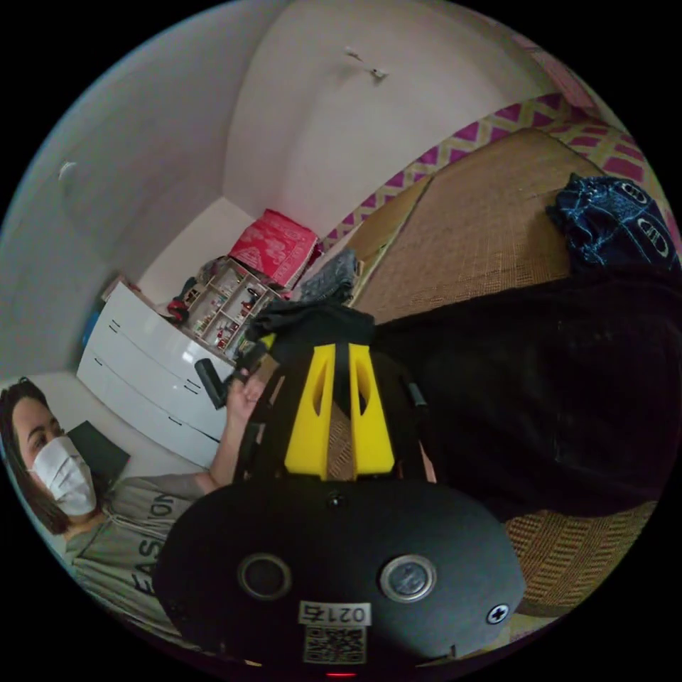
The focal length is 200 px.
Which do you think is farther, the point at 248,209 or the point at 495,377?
the point at 248,209

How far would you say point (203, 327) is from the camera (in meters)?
2.81

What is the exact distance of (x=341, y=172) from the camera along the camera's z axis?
1.82 m

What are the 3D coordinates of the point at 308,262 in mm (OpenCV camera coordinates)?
(-549, -1399, 3117)

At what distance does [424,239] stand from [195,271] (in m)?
3.57

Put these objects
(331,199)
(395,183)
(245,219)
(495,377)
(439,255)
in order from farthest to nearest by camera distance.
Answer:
(245,219) → (331,199) → (395,183) → (439,255) → (495,377)

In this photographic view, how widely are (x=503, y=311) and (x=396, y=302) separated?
37.0cm

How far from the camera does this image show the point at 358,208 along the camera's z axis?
2197mm

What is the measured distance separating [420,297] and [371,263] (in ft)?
1.90

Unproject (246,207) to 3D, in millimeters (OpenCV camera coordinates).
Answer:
(-1756, -2568, 2906)

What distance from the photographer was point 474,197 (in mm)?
617

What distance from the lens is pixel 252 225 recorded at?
2.74 meters

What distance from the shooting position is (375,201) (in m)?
1.99

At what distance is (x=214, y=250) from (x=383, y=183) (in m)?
2.91

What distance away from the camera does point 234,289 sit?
9.874 ft

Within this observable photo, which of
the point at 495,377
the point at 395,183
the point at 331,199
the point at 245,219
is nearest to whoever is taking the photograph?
the point at 495,377

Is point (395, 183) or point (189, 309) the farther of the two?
point (189, 309)

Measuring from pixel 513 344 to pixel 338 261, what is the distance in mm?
892

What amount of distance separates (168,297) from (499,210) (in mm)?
3990

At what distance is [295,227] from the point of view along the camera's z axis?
2888 millimetres

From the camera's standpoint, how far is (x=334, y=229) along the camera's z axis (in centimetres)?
269.6

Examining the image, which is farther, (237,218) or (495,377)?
(237,218)

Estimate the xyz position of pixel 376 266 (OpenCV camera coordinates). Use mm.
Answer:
(178, -409, 964)
